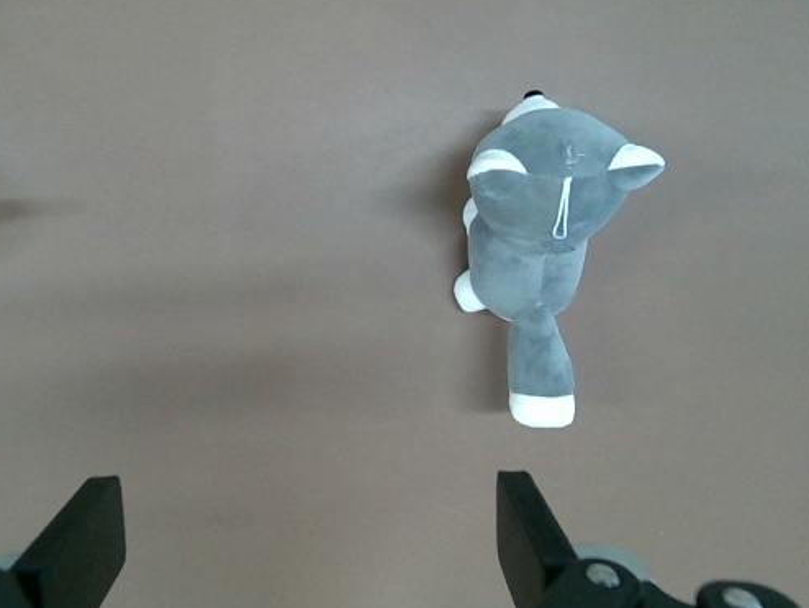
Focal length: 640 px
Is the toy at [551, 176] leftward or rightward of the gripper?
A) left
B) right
B)
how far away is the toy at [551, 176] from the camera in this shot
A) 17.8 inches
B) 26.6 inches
A)
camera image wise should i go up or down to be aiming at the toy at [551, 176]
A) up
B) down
A)
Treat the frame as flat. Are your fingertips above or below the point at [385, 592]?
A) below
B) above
B)
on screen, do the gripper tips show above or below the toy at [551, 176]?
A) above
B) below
B)
